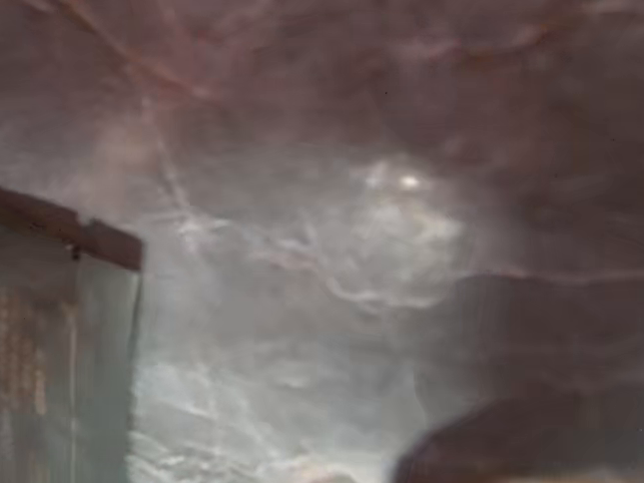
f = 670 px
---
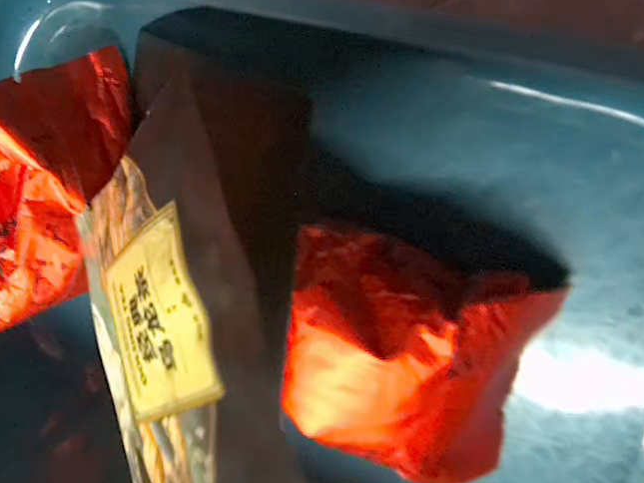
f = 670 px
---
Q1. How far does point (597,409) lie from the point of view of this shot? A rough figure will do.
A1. 200 mm

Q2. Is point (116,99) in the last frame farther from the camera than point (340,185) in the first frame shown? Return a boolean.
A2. true

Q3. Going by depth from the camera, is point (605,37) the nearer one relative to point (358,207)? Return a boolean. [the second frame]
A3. true

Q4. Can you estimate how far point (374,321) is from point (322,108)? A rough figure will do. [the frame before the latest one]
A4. 29 mm

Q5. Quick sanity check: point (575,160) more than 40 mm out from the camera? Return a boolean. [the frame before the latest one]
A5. true

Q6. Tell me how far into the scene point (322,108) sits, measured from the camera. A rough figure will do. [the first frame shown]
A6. 83 mm

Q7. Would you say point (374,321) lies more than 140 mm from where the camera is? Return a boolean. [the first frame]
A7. false

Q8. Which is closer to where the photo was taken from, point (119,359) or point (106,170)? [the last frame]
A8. point (119,359)

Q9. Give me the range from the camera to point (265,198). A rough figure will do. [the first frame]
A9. 92 mm

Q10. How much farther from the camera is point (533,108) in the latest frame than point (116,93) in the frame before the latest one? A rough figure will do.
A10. 92 mm

